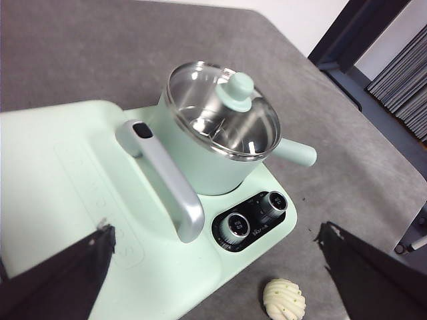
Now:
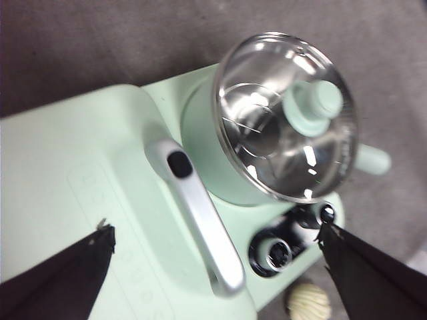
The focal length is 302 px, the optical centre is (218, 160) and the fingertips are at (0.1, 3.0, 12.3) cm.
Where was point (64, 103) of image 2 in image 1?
[54, 107]
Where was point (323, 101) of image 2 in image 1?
[241, 82]
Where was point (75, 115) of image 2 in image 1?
[63, 114]
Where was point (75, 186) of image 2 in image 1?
[60, 154]
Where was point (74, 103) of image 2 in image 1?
[62, 107]
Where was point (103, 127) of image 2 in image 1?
[83, 121]
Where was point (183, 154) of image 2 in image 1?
[145, 125]
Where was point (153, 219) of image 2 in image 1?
[124, 181]
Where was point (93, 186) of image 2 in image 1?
[74, 155]
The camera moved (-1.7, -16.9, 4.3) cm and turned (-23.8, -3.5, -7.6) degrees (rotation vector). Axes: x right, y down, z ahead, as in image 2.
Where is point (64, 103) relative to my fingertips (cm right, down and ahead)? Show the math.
Match in image 1: (54, 107)
Lens distortion: small
With the camera's turn undone = (54, 107) rotated by (23.8, 3.5, 7.6) degrees = (67, -63)
Disparity in y = -63 - 103 = -166 px
Pixels from centre = -63 - 160 = -223 px
Depth = (focal length * move down - pixels from centre * move ahead) / disparity = (302 * (-16.9) - (-223) * 4.3) / (-166) = (-5103.8 - (-958.9)) / (-166) = -4144.9 / (-166) = 25.0 cm
Right of the camera = (x - centre x) * depth / focal length = (64 - 218) * 25.0 / 302 = -12.7 cm
Down from the camera = (y - centre y) * depth / focal length = (103 - 160) * 25.0 / 302 = -4.7 cm
From the fingertips = (right, down, depth) - fingertips = (-12.7, -4.7, 25.0) - (0.1, 3.0, 12.3) = (-12.8, -7.7, 12.7) cm
If I closed now, would that point be between the fingertips? no
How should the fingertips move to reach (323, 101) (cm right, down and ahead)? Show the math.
Match in image 1: (241, 82)
Lens distortion: small
With the camera's turn undone = (241, 82) rotated by (23.8, 3.5, 7.6) degrees = (290, -73)
Disparity in y = -73 - 101 = -174 px
Pixels from centre = -73 - 160 = -233 px
Depth = (focal length * move down - pixels from centre * move ahead) / disparity = (302 * (-16.9) - (-233) * 4.3) / (-174) = (-5103.8 - (-1001.9)) / (-174) = -4101.9 / (-174) = 23.6 cm
Right of the camera = (x - centre x) * depth / focal length = (323 - 218) * 23.6 / 302 = 8.2 cm
Down from the camera = (y - centre y) * depth / focal length = (101 - 160) * 23.6 / 302 = -4.6 cm
From the fingertips = (right, down, depth) - fingertips = (8.2, -4.6, 23.6) - (0.1, 3.0, 12.3) = (8.1, -7.6, 11.3) cm
If I closed now, would that point be between the fingertips? no
